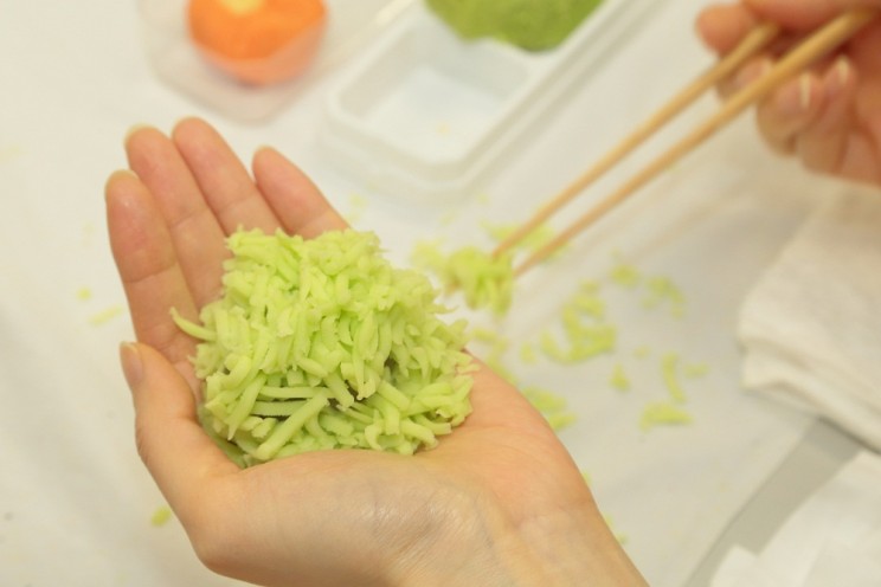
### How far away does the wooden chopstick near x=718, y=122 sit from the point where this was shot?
Around 20.0 inches.

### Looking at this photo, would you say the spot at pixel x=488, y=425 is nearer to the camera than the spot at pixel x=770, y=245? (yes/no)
yes

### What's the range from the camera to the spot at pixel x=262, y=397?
16.3 inches.

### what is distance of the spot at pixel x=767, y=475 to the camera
The camera is 19.4 inches from the spot at pixel x=767, y=475.

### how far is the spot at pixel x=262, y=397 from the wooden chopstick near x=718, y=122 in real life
My estimate is 7.5 inches.

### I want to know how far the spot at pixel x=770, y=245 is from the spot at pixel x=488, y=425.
Somewhere around 7.0 inches.

